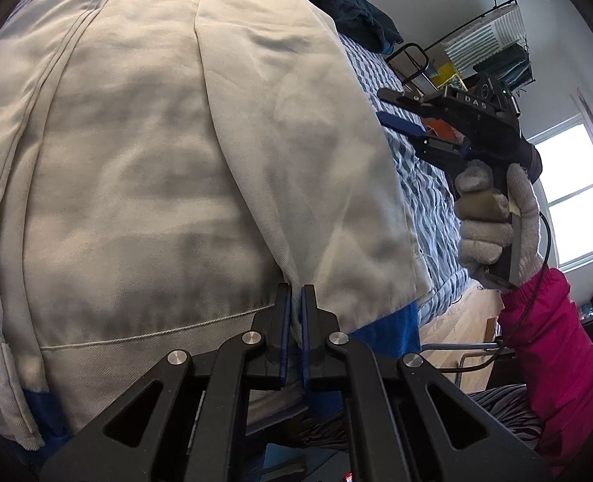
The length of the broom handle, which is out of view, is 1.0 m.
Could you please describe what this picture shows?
A gripper's dark jaws are pinching a fold of pale fabric laid over a blue surface, while a gloved hand in a bright pink sleeve holds another gripper device nearby in a room.
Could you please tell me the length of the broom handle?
The broom handle is 1.0 m long.
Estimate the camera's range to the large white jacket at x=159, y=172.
about 10.4 centimeters
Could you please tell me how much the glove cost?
I can't tell from the photo.
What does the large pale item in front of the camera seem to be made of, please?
Woven fabric, possibly cotton.
